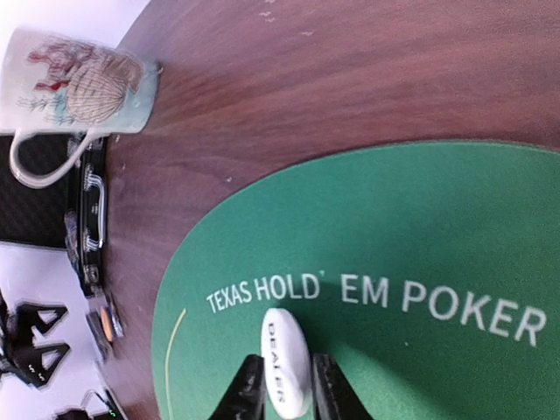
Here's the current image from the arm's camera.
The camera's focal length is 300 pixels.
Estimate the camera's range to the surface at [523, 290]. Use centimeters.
6.1
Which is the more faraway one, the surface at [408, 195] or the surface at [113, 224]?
surface at [113, 224]
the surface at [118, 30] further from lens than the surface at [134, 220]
yes
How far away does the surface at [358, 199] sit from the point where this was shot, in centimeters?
10.0
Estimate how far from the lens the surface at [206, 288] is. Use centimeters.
17.0
